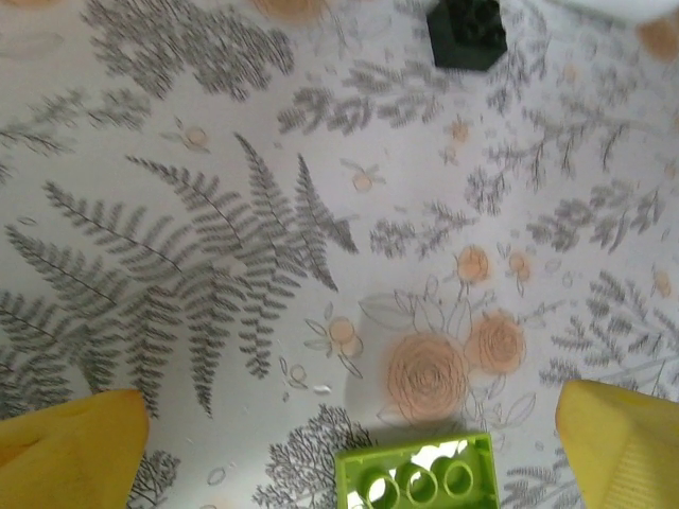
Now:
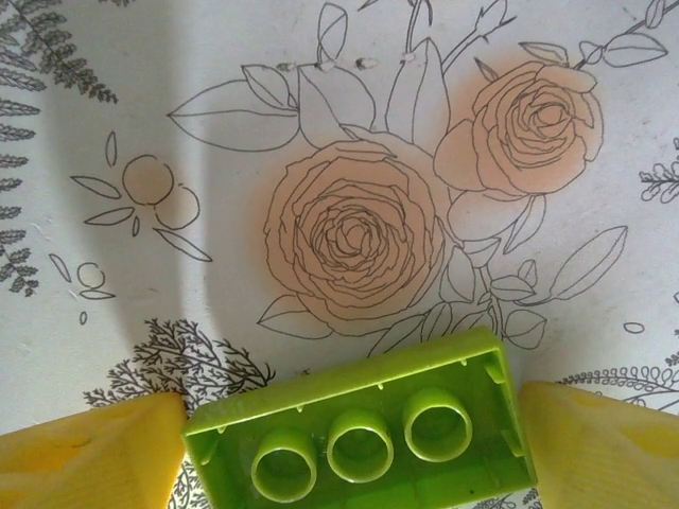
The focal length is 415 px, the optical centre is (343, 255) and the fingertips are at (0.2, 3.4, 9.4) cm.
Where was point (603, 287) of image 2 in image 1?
[527, 423]
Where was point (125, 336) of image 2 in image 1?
[305, 412]
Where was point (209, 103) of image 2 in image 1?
[377, 302]
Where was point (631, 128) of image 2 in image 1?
[535, 353]
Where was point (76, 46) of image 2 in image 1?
[326, 264]
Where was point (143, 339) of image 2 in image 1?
[315, 415]
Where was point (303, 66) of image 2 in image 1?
[419, 297]
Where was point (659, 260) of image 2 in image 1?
[546, 413]
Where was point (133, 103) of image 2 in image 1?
[344, 293]
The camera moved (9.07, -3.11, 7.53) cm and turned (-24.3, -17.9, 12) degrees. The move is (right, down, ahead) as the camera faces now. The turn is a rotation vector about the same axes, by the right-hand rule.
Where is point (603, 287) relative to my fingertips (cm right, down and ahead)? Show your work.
Same point in image 1: (527, 423)
Lens distortion: small
Corrected for the turn = (527, 423) rotated by (24.3, 17.9, -12) degrees = (714, 191)
Parallax in x = 714 - 603 = 111 px
Pixels from centre = 714 - 343 = 371 px
Depth = (focal length * move right - pixels from centre * move ahead) / parallax = (415 * 9.07 - 371 * 7.53) / 111 = (3764.05 - 2793.63) / 111 = 970.42 / 111 = 8.7 cm
Right of the camera = (x - centre x) * depth / focal length = (603 - 343) * 8.7 / 415 = 5.5 cm
Down from the camera = (y - centre y) * depth / focal length = (287 - 255) * 8.7 / 415 = 0.7 cm
From the fingertips = (right, down, depth) - fingertips = (5.5, 0.7, 8.7) - (0.2, 3.4, 9.4) = (5.3, -2.7, -0.7) cm
Is that point where the fingertips would close? no
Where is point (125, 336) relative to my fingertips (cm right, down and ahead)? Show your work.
Same point in image 1: (305, 412)
Lens distortion: small
Corrected for the turn = (305, 412) rotated by (24.3, 17.9, -12) degrees = (450, 221)
Parallax in x = 450 - 125 = 325 px
Pixels from centre = 450 - 343 = 107 px
Depth = (focal length * move right - pixels from centre * move ahead) / parallax = (415 * 9.07 - 107 * 7.53) / 325 = (3764.05 - 805.71) / 325 = 2958.34 / 325 = 9.1 cm
Right of the camera = (x - centre x) * depth / focal length = (125 - 343) * 9.1 / 415 = -4.8 cm
Down from the camera = (y - centre y) * depth / focal length = (336 - 255) * 9.1 / 415 = 1.8 cm
From the fingertips = (right, down, depth) - fingertips = (-4.8, 1.8, 9.1) - (0.2, 3.4, 9.4) = (-5.0, -1.6, -0.3) cm
Is that point where the fingertips would close? maybe
